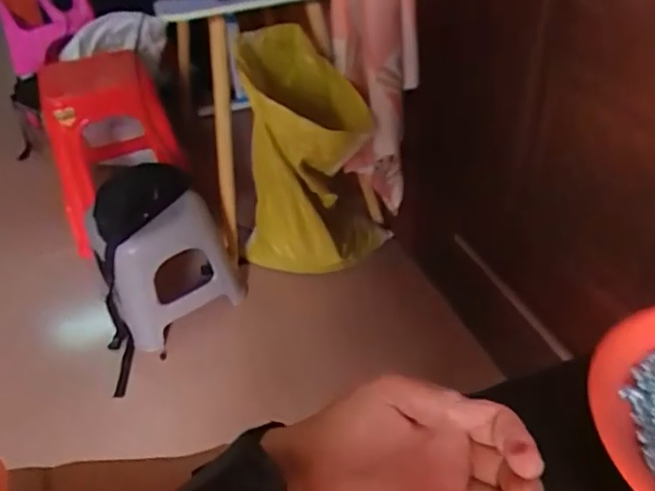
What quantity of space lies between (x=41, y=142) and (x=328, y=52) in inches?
50.47

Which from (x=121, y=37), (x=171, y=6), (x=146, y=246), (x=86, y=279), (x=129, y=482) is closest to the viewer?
(x=129, y=482)

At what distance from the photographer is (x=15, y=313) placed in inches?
80.91

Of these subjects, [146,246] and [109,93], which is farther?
[109,93]

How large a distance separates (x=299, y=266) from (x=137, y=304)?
17.48 inches

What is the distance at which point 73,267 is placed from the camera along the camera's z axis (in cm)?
205.5

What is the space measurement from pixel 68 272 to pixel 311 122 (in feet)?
4.412

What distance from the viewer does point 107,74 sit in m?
1.423

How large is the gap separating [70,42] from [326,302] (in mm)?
1183

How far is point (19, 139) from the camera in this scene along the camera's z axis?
2.051 metres

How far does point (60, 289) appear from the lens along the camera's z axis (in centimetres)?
205.6

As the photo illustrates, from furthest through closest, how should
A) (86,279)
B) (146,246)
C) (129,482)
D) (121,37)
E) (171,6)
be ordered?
1. (86,279)
2. (121,37)
3. (146,246)
4. (171,6)
5. (129,482)

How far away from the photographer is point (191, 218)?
1.318 metres

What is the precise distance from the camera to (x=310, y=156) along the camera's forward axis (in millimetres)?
1200

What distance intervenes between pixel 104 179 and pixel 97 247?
0.647m

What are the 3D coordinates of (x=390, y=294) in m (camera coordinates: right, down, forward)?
(0.180, 0.140, 1.617)

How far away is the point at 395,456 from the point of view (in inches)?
11.59

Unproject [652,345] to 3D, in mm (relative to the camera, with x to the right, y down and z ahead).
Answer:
(227, 70, 394)

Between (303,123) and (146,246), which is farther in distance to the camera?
(146,246)

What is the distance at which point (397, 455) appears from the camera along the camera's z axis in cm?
29.5

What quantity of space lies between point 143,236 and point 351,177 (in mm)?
549

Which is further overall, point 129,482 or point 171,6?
point 171,6

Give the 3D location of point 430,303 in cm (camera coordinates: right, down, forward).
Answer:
(29.6, 16.6, 161.4)
